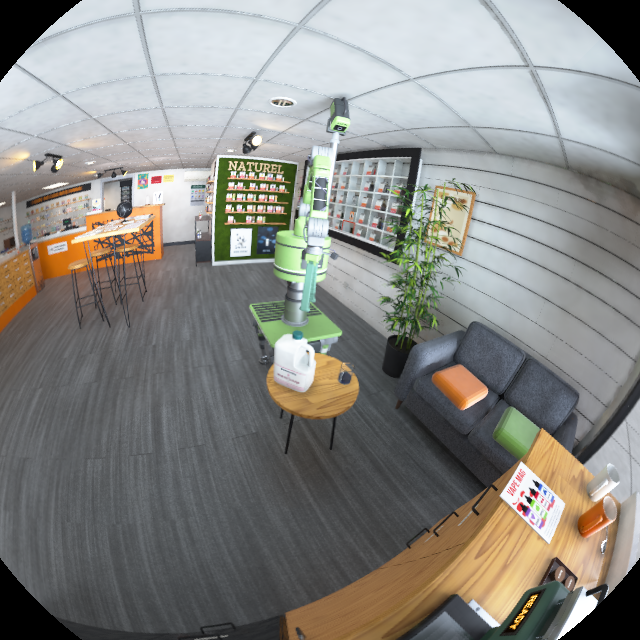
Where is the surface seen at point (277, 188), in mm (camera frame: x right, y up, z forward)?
(-795, 2459, 3989)

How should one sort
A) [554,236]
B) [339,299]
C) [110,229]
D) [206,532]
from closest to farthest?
[206,532], [554,236], [110,229], [339,299]

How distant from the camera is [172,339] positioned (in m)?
2.085

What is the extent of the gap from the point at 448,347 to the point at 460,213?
1.112m

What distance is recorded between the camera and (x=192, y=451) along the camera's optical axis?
3.820 feet

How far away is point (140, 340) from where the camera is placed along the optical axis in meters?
1.962

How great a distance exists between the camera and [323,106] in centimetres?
123.9

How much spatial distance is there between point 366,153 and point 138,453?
3.408 m

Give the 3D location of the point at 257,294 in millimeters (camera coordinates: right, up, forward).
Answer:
(-875, 357, 3275)

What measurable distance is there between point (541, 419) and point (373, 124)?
2467 mm

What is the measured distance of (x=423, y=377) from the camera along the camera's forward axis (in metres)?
1.455

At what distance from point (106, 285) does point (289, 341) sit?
4.030 m

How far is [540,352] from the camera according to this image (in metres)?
1.201

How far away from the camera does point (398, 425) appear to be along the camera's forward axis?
1.586 m

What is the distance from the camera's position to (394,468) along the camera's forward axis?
1262mm

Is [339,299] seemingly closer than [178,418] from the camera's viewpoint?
No

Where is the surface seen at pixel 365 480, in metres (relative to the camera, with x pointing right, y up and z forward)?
(0.268, -0.946, 1.182)

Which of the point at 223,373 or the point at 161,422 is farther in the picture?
the point at 223,373

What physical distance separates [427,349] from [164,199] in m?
6.659

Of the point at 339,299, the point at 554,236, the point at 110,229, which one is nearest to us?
the point at 554,236

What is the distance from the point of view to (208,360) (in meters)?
1.929

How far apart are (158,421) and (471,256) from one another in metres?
2.650
